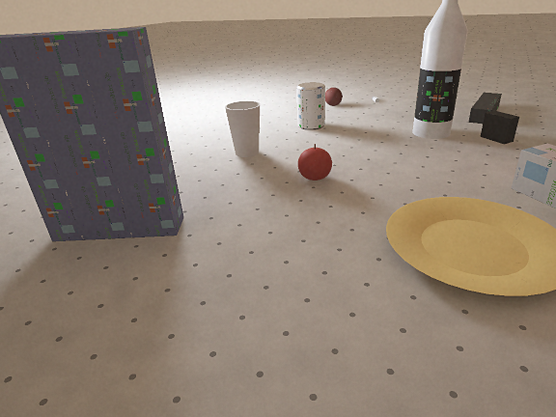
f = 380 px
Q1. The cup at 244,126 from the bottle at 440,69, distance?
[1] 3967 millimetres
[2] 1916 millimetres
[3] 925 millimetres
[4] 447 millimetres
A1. 4

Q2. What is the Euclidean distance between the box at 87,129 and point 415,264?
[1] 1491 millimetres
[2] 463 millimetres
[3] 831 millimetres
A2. 2

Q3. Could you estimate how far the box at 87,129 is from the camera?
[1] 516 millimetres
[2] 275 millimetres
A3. 1

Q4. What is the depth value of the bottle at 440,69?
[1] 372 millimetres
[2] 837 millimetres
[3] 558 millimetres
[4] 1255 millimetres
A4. 2

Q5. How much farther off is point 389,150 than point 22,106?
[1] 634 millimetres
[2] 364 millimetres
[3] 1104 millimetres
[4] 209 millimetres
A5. 2

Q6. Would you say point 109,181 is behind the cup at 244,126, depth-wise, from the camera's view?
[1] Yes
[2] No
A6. 2

